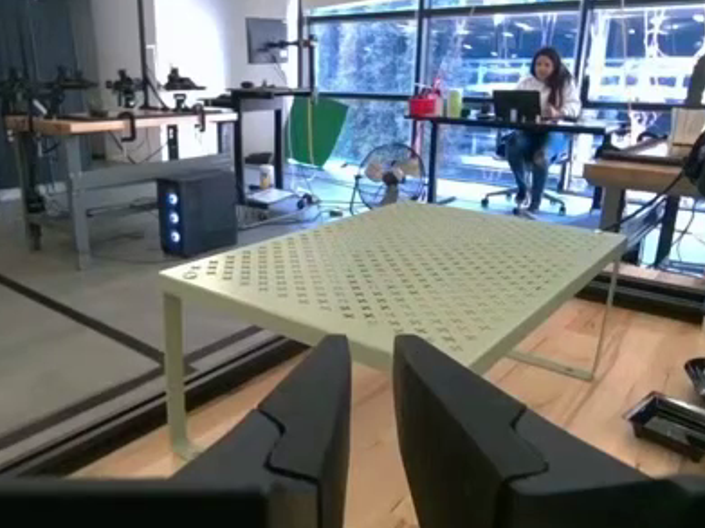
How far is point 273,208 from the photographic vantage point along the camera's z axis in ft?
14.584

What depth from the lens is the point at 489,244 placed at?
1.526 ft

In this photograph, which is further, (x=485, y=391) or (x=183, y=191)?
(x=183, y=191)

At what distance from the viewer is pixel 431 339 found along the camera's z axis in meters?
0.290

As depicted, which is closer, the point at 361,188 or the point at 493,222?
the point at 493,222

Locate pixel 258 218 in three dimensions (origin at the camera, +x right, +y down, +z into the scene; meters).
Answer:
(-0.689, -0.328, 4.236)

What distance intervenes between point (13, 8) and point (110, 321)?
2.754 m

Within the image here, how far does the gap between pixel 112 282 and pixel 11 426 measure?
140.8cm

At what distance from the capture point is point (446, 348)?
0.923 feet

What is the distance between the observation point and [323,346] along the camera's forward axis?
3.92 inches

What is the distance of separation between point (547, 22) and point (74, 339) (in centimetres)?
363.5

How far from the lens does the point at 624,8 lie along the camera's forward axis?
3.857 m

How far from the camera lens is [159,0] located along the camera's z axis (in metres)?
4.081

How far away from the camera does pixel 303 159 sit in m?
5.001

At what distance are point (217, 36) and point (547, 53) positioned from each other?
2407 millimetres

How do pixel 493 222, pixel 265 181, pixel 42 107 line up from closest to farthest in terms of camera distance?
1. pixel 493 222
2. pixel 42 107
3. pixel 265 181

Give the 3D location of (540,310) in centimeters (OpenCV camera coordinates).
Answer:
(10.7, 2.7, 34.0)

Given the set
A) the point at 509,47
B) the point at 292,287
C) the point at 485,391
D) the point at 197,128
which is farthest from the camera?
the point at 509,47

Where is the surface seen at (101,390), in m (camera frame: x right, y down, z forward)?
(-0.906, 0.456, 2.056)

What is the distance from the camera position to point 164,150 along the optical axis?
13.483ft

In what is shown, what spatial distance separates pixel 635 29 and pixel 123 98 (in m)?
3.320

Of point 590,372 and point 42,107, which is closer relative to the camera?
point 590,372

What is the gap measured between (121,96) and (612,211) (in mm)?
3027
